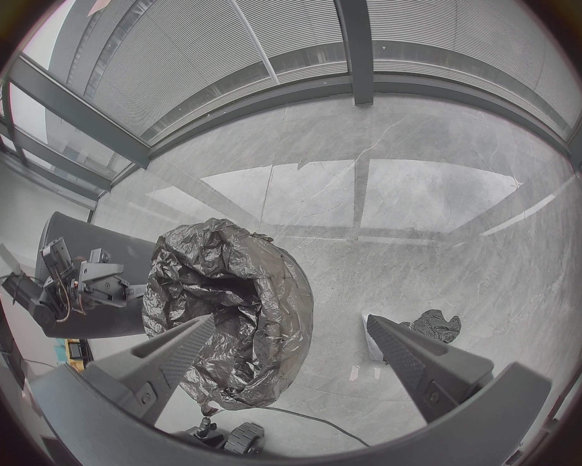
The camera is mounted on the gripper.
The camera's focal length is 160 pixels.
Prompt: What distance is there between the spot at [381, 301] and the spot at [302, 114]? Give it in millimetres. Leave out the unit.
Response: 644

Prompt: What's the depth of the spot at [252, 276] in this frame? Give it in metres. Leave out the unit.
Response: 0.144

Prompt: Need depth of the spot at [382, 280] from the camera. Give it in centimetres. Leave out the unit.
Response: 31.4

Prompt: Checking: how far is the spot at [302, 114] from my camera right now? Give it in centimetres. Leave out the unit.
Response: 52.6

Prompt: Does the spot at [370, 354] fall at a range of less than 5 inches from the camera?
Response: no

